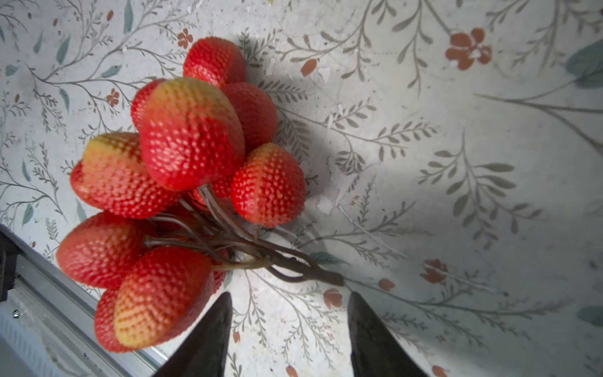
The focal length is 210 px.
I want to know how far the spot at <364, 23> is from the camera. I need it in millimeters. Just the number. 117
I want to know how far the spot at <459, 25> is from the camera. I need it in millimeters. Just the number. 103
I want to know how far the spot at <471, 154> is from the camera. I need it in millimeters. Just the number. 103
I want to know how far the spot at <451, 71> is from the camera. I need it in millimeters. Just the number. 105
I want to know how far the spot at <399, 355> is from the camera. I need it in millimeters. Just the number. 63
